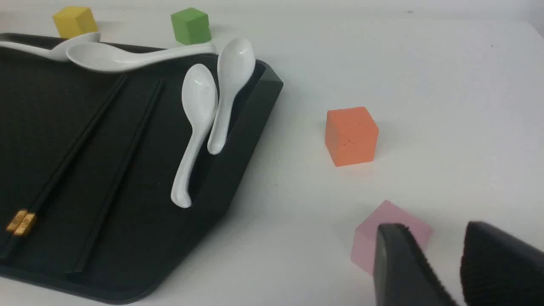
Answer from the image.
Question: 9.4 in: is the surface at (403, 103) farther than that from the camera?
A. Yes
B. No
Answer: A.

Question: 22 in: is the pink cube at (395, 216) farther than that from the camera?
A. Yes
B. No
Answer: B.

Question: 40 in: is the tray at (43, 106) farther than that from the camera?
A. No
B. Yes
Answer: A.

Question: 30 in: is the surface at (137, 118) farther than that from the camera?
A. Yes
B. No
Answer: B.

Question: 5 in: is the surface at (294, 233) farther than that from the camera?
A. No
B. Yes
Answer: B.

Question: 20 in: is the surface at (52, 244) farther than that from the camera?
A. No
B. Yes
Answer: A.

